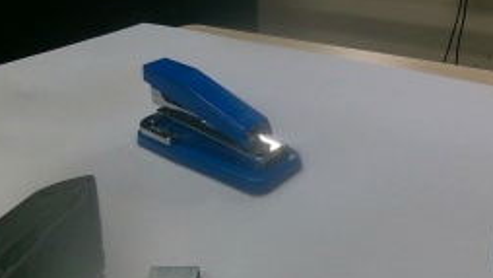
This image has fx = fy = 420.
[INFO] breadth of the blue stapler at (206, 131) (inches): 2.2
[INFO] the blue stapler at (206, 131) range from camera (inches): 11.6
